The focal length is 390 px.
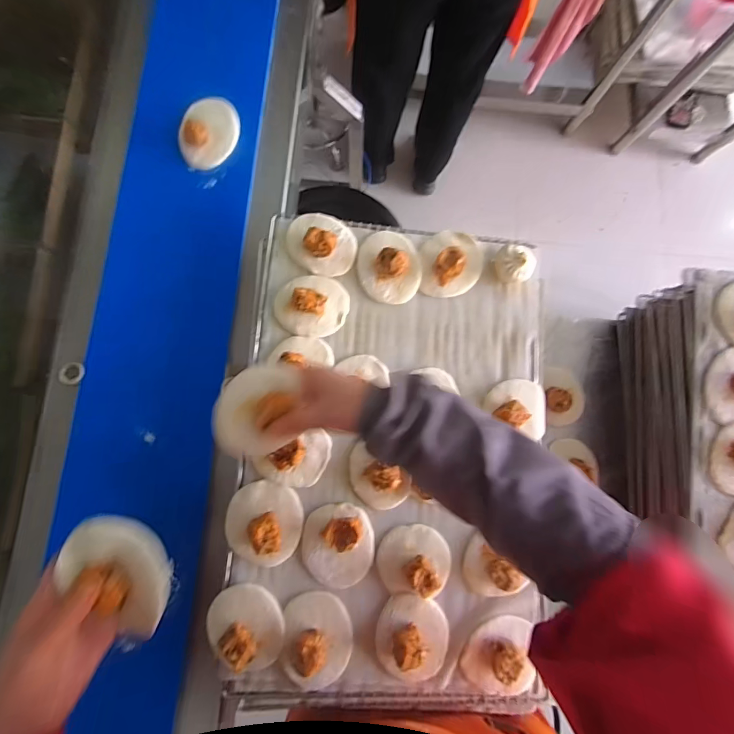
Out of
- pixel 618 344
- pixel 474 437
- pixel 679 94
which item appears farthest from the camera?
pixel 679 94

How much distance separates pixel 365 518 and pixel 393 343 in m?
0.236

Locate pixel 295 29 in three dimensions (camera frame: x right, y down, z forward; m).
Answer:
(-0.122, -0.571, 0.666)

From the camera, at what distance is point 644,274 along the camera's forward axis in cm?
159.0

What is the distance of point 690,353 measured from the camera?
56.2 cm

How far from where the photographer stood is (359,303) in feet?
1.821

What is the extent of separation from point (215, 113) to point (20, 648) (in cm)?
68.5

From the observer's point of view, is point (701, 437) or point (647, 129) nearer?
point (701, 437)

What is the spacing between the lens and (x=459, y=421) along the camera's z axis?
0.335 metres

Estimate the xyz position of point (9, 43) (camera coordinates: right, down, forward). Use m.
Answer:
(-1.023, -0.925, 1.126)

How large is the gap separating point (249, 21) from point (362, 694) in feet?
3.291

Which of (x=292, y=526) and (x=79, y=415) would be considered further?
(x=79, y=415)

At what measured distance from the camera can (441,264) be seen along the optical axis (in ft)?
1.777

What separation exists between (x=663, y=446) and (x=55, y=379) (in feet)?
2.921

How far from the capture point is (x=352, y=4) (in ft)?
2.945

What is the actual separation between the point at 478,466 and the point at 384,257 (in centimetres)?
32.0

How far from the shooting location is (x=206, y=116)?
23.99 inches

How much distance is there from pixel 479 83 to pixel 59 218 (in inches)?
46.15

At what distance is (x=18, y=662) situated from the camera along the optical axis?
0.288 metres

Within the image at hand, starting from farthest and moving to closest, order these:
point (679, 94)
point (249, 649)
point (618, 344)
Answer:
point (679, 94)
point (618, 344)
point (249, 649)

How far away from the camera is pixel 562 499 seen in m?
0.320

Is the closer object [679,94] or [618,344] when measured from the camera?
[618,344]

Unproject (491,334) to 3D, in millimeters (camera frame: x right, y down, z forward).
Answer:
(176, -46, 556)
